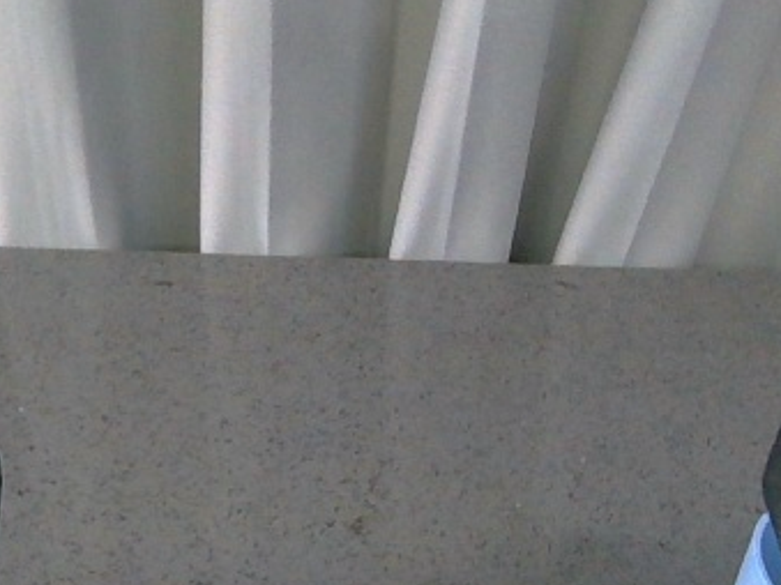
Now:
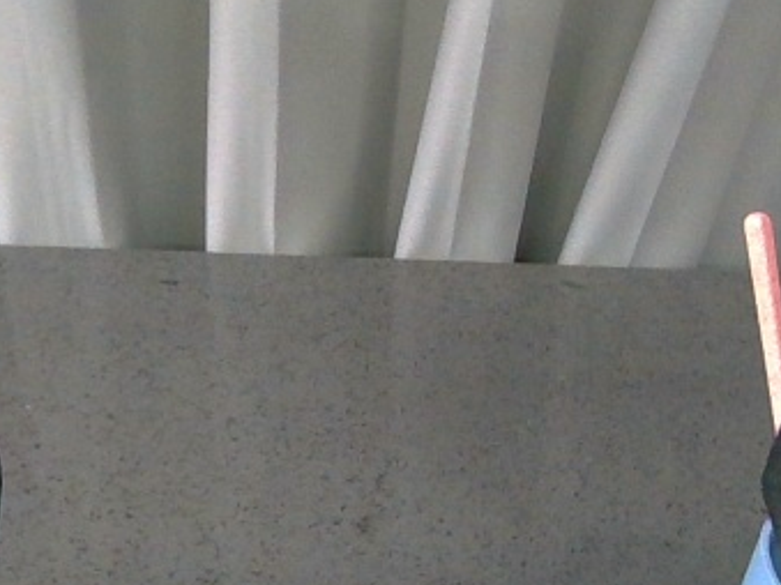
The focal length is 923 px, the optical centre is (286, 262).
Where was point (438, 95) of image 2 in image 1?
[432, 95]
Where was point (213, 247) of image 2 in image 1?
[207, 248]
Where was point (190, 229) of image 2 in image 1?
[184, 230]
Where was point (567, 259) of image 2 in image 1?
[562, 258]
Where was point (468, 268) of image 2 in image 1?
[462, 268]
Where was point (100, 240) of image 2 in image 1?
[94, 242]
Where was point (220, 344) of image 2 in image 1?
[214, 345]
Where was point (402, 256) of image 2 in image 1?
[396, 257]
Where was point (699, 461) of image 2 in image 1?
[693, 461]
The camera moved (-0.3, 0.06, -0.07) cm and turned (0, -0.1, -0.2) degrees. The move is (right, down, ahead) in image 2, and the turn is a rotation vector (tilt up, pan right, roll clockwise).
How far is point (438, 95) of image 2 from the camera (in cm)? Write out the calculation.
Same point in image 1: (432, 95)
Lens distortion: small
Corrected for the turn = (432, 95) rotated by (0, 0.1, 0.2) degrees = (434, 95)
Disparity in x = 434 - 438 = -4 px, too small to triangulate
Depth by eye ≈ 59.5 cm
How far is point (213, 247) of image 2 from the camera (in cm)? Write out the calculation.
Same point in image 1: (207, 248)
Lens distortion: small
Corrected for the turn = (207, 248) rotated by (0, 0.1, 0.2) degrees = (209, 248)
Disparity in x = 209 - 213 = -4 px, too small to triangulate
Depth by eye ≈ 67.7 cm
